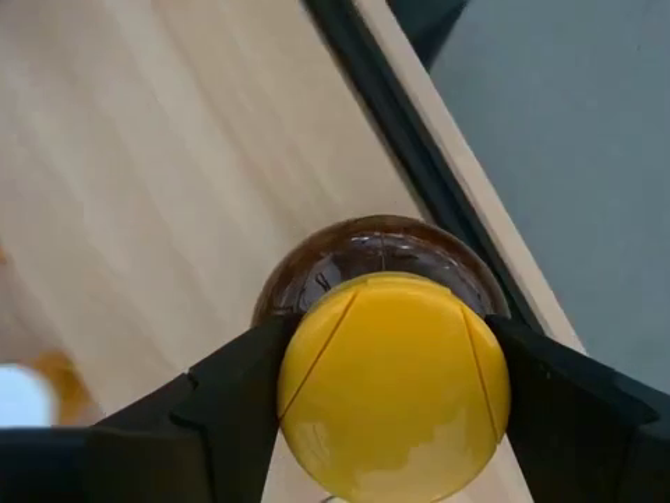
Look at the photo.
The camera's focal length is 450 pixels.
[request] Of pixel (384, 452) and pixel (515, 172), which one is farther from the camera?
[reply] Probably pixel (515, 172).
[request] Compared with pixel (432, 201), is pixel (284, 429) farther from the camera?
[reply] No.
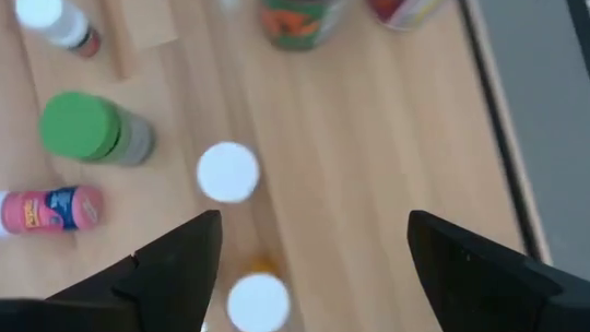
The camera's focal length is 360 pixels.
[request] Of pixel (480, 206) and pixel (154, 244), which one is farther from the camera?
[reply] Probably pixel (480, 206).
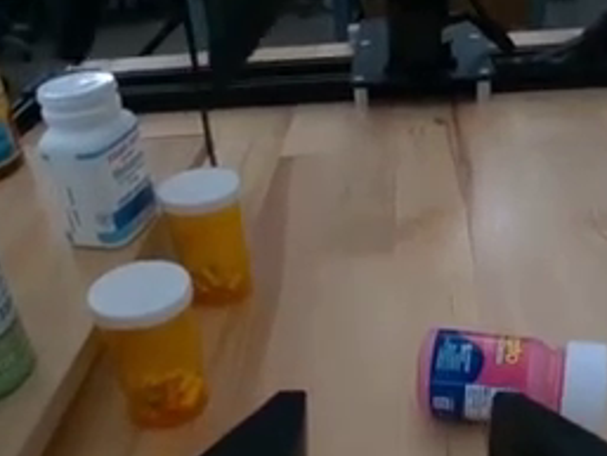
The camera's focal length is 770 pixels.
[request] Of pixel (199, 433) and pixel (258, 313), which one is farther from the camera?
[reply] Probably pixel (258, 313).
